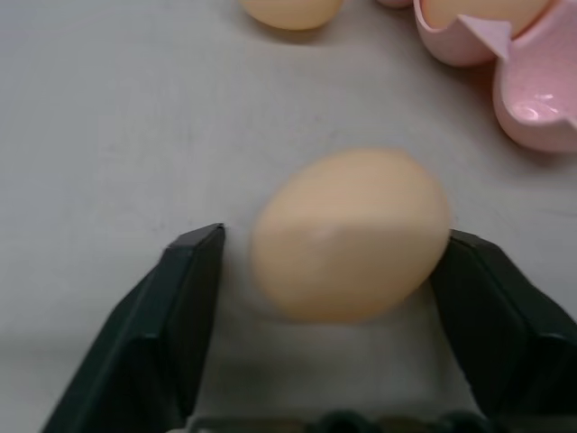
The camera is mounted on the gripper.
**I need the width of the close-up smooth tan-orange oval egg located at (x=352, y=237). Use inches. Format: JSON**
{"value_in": 1.8}

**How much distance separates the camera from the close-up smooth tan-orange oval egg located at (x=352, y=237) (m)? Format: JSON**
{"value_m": 0.073}

